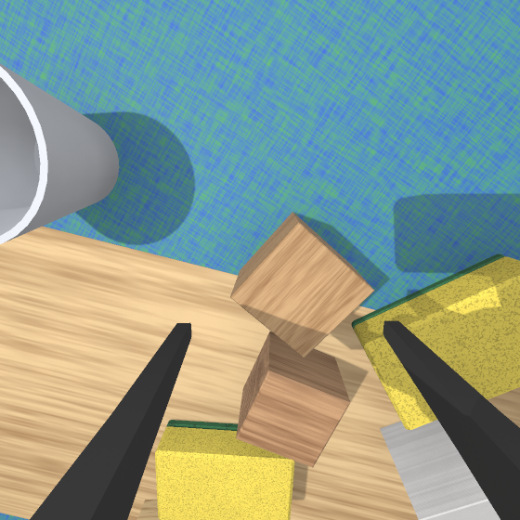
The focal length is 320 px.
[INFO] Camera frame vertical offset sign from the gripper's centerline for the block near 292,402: down
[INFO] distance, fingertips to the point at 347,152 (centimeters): 12.1
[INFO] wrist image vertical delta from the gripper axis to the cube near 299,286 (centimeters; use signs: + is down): -0.4
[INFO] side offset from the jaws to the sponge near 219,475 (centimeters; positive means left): 3.9
